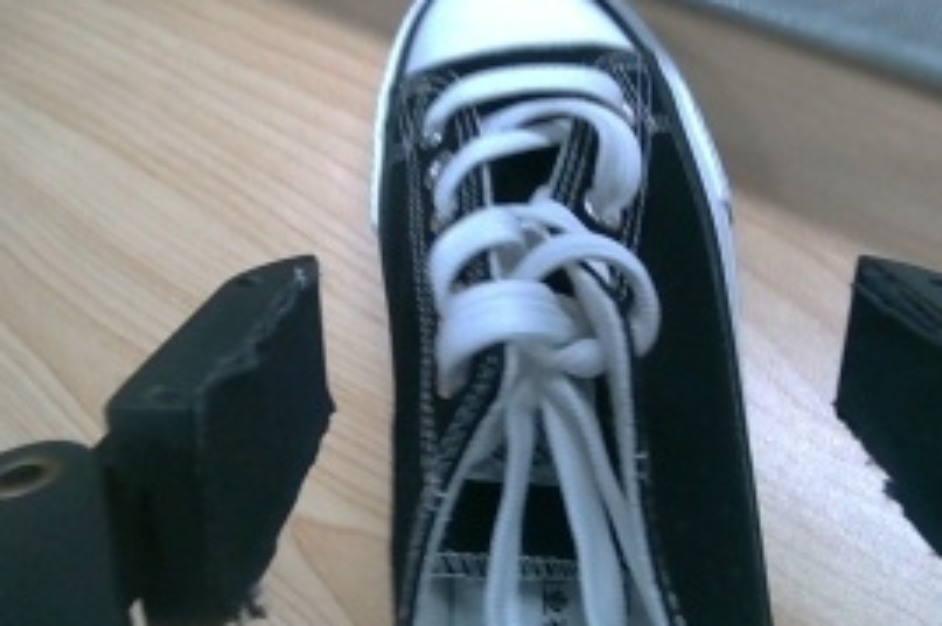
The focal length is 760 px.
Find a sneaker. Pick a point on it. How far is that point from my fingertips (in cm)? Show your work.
Where the fingertips would meet: pixel (577, 302), depth ≈ 11.2 cm
Sneaker: pixel (583, 568), depth ≈ 13.0 cm
Forward = object depth − fingertip depth = 13.0 − 11.2 = 1.8 cm
Right of the fingertips ≈ 0.3 cm
Down from the fingertips ≈ 4.7 cm
Total distance = √(forward² + right² + down²) = √(1.8² + 0.3² + 4.7²) = 5.0 cm
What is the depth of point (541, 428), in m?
0.137
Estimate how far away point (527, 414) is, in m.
0.136
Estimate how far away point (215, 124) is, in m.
0.271
